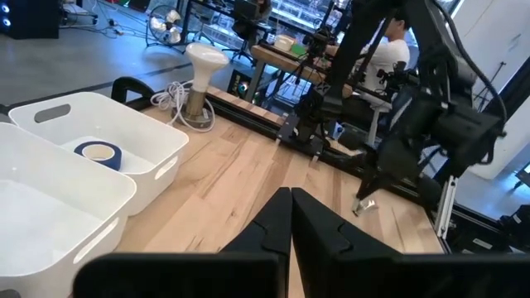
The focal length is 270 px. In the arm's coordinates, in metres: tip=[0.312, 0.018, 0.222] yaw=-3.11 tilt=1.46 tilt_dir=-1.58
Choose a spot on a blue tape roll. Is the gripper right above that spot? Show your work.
Blue tape roll: at (102, 152)
Where the gripper would land: below the picture
Gap right in the picture ≈ -0.205 m
Gap up in the picture ≈ 0.267 m
Picture right, in the arm's axes = (cos(yaw), sin(yaw)) = (cos(-3.11), sin(-3.11)) = (-1.000, -0.032)
Picture up, in the arm's axes = (-sin(yaw), cos(yaw)) = (0.032, -1.000)
Move = gap right · picture right + gap up · picture up = -0.205 · (-1.000, -0.032) + 0.267 · (0.032, -1.000) = (0.214, -0.260) m
Goal = tip + move = (0.312, 0.018) + (0.214, -0.260) = (0.526, -0.242) m
Distance to move = √(0.214² + (-0.260)²) = 0.337 m
Lined up (within 0.02 m)? 0.337 ≥ 0.02, so no
